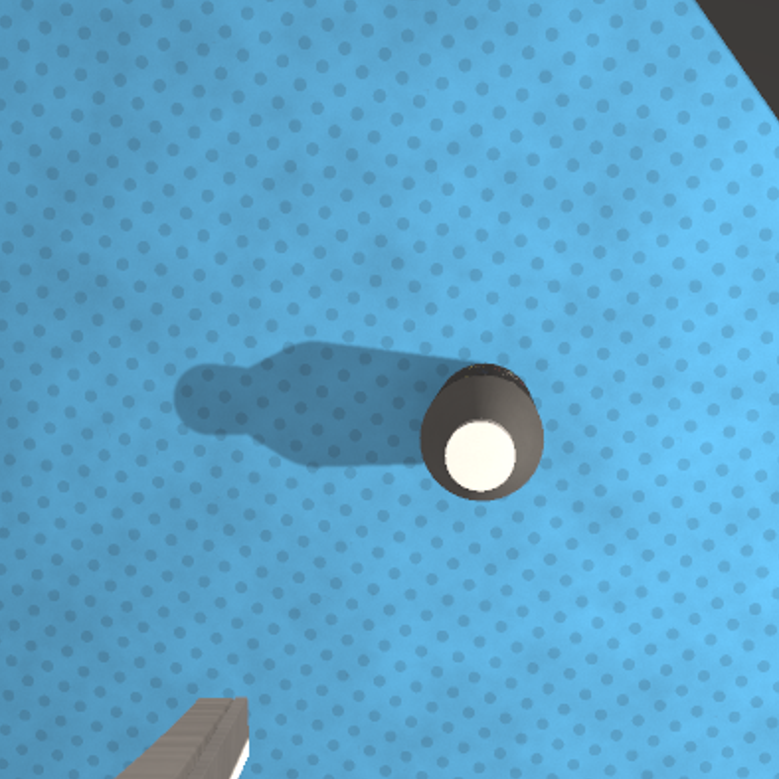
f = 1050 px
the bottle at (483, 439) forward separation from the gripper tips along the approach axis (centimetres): 30
